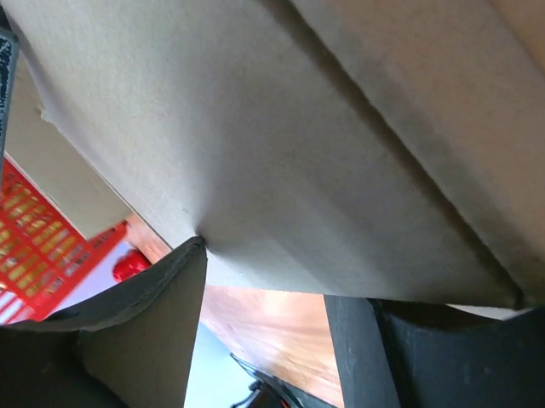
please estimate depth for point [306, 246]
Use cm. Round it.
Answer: approximately 9 cm
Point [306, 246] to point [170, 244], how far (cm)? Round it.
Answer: approximately 13 cm
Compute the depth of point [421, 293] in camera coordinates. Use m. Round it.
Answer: approximately 0.07 m
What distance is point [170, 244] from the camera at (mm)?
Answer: approximately 197 mm
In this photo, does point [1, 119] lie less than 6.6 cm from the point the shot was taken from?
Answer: nope
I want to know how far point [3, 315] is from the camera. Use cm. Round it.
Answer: approximately 46 cm
